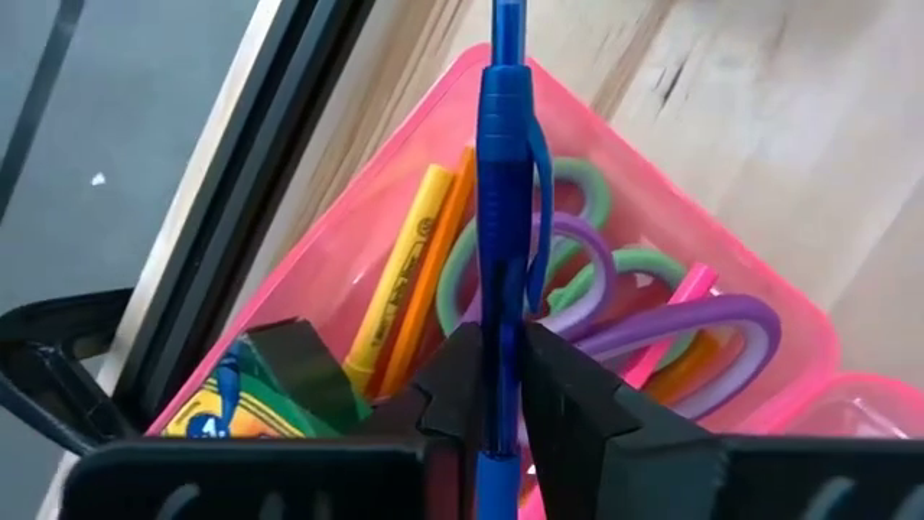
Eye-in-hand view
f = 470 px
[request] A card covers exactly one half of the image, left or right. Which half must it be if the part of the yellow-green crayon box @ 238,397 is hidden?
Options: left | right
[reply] left
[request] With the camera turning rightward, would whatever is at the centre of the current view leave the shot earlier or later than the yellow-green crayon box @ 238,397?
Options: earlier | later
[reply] later
